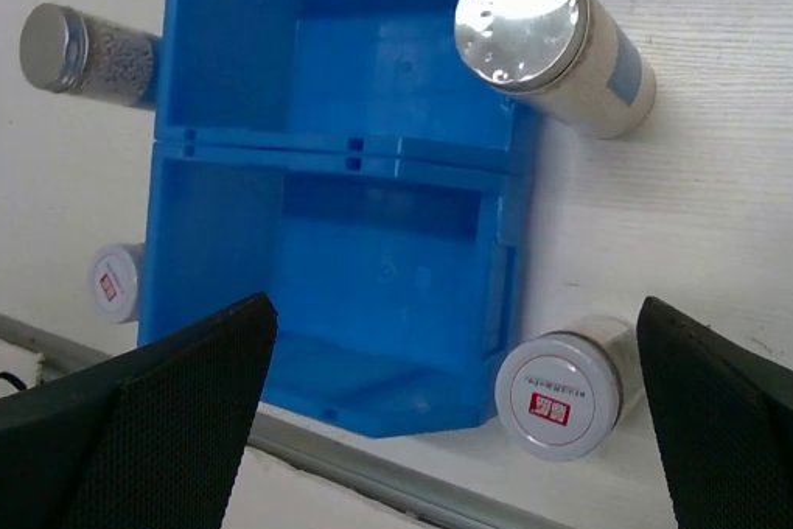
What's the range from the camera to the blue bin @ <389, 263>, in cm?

Approximately 45.7 cm.

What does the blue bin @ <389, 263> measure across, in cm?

Roughly 15.0 cm.

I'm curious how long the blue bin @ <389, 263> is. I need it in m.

I make the blue bin @ <389, 263> about 0.250 m.

